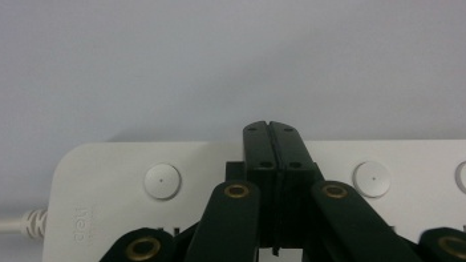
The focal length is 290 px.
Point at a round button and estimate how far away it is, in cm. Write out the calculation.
Position in the image: (161, 182)
Edges: (145, 181), (179, 181)
Span in the image = 179 − 145 = 34 px
Physical span ≈ 1.4 cm
Depth = focal length × physical span / span in the image = 290 × 1.4 / 34 = 11.9 cm
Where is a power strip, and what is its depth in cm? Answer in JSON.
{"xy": [128, 186], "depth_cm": 11.7}
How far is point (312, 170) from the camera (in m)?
0.082
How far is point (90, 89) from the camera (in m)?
0.160
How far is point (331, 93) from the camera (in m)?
0.158
